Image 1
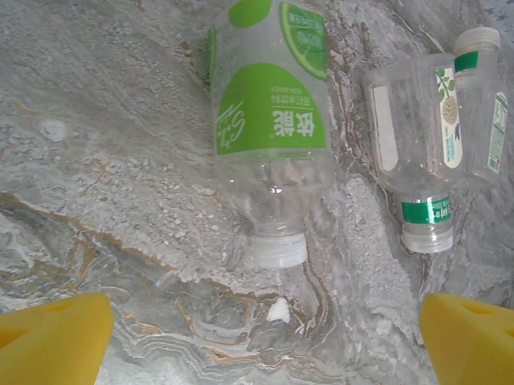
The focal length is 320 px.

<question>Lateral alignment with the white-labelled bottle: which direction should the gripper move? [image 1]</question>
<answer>right</answer>
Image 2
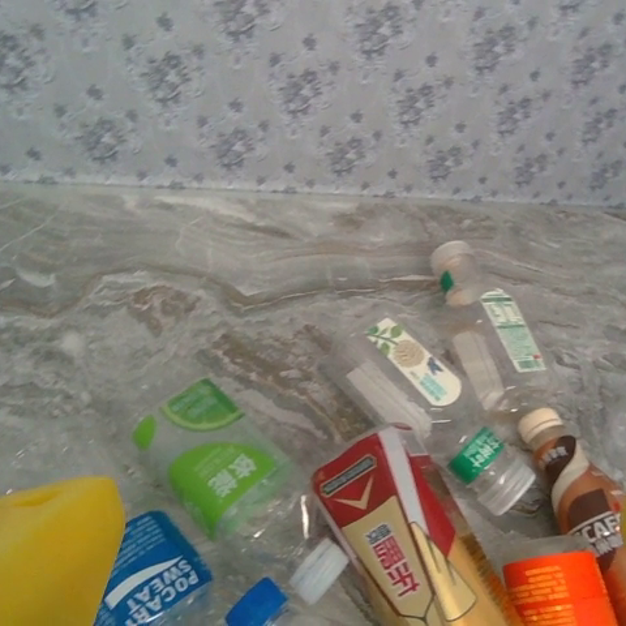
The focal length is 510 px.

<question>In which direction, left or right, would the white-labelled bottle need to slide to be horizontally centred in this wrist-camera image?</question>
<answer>left</answer>
